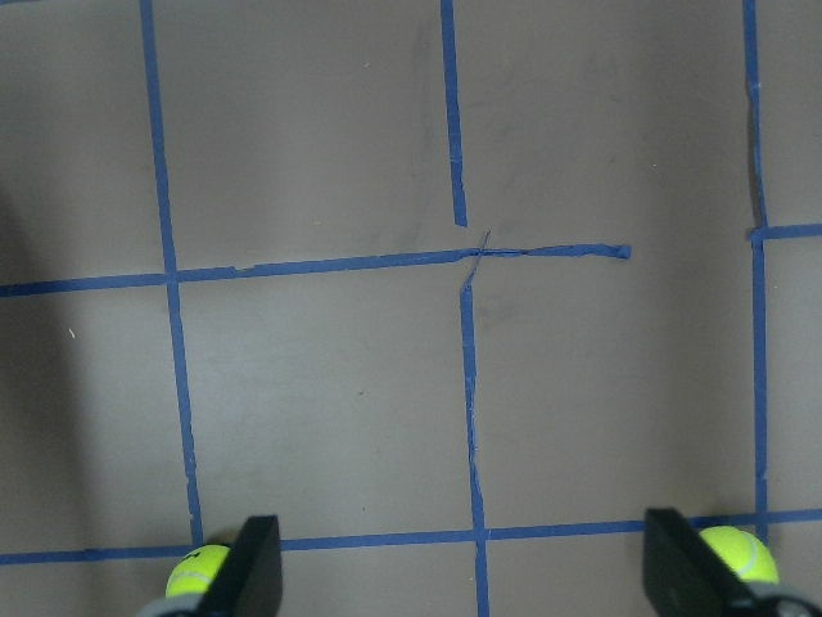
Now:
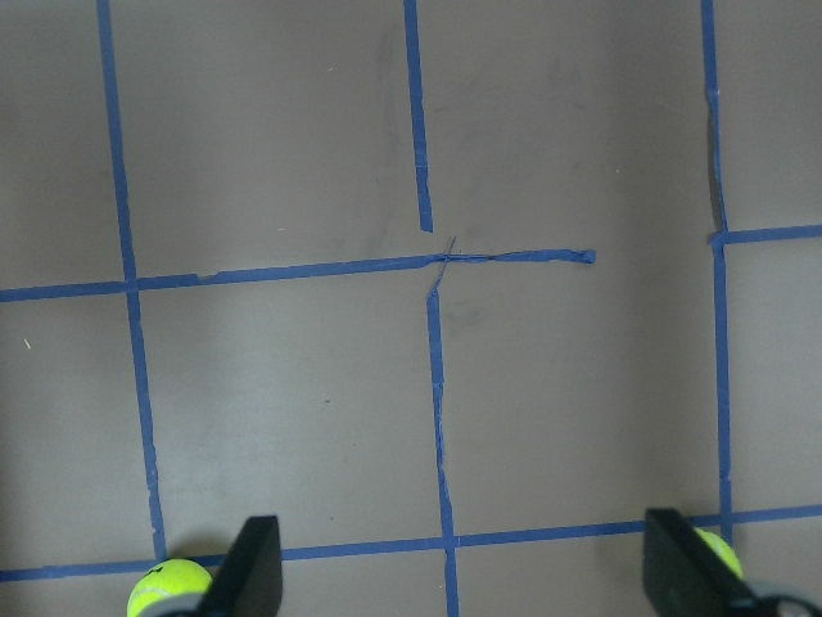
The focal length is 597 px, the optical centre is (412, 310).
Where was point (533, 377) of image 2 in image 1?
[566, 372]
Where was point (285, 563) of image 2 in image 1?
[318, 552]
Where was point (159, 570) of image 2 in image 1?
[197, 555]
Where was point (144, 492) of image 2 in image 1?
[182, 479]
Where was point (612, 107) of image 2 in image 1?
[649, 100]
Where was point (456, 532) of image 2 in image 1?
[487, 525]
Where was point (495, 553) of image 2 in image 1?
[525, 547]
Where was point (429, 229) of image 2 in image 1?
[463, 223]
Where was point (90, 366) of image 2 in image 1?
[132, 356]
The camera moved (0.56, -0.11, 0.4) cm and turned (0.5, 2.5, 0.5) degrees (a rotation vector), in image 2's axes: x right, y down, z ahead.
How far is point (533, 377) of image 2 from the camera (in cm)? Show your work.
Match in image 1: (566, 372)
Lens distortion: small
With the camera's turn undone = (566, 372) rotated by (-0.5, -2.5, -0.5) degrees = (539, 375)
Parallax in x = 539 - 533 = 6 px, too small to triangulate
Depth ≈ 49.8 cm
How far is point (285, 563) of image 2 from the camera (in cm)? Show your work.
Match in image 1: (318, 552)
Lens distortion: small
With the camera's turn undone = (318, 552) rotated by (-0.5, -2.5, -0.5) degrees = (293, 561)
Parallax in x = 293 - 285 = 8 px, too small to triangulate
Depth ≈ 50.8 cm
